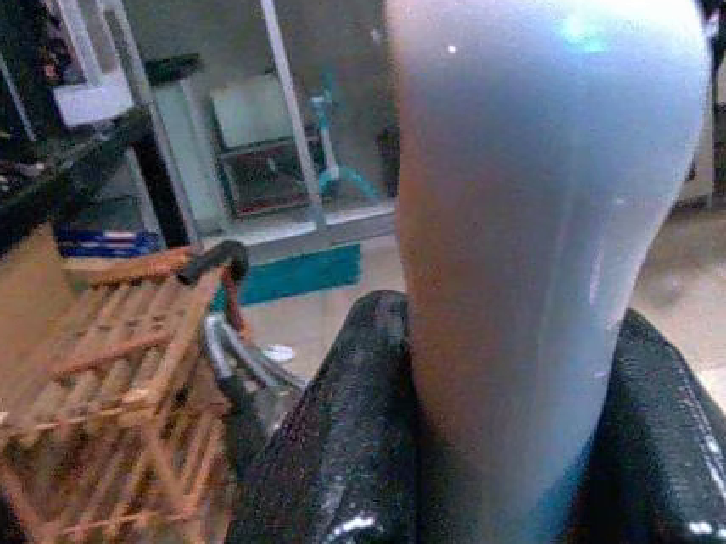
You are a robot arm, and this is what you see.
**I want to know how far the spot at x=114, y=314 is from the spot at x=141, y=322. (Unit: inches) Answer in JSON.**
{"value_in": 3.2}

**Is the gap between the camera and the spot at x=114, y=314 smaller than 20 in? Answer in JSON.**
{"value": false}

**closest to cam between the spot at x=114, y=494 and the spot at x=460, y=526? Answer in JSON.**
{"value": "spot at x=460, y=526"}

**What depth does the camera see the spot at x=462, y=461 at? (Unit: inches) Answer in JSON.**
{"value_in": 2.6}

